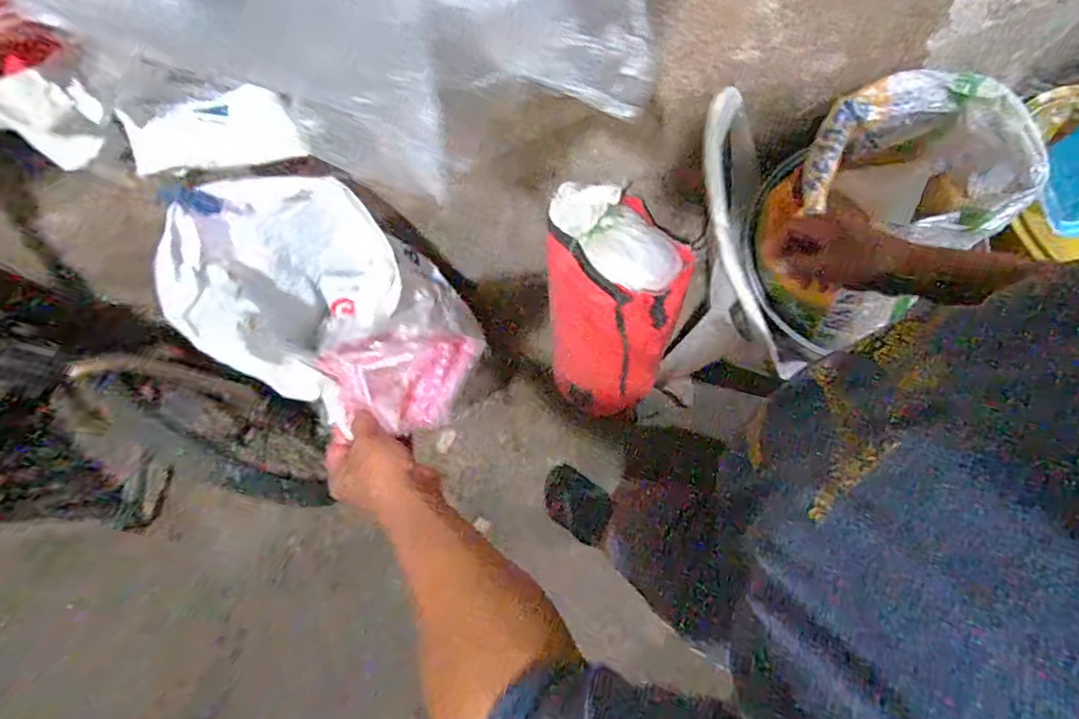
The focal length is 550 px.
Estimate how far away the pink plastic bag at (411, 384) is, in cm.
50.7
